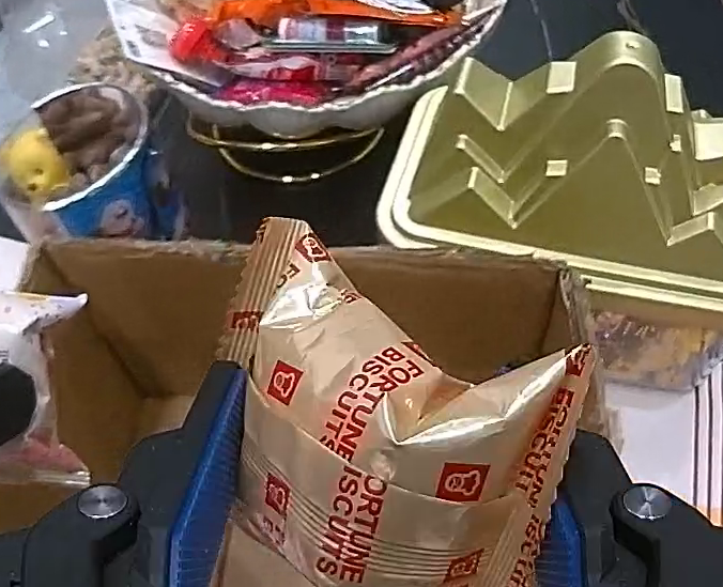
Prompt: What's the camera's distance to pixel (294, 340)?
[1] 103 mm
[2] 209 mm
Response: [1]

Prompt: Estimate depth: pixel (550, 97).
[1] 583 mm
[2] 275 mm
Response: [2]

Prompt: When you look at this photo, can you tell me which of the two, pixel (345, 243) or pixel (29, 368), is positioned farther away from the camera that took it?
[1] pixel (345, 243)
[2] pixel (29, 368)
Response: [1]

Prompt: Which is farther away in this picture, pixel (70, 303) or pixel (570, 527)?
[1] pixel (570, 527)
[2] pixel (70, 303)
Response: [2]

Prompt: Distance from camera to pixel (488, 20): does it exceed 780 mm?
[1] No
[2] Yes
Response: [1]

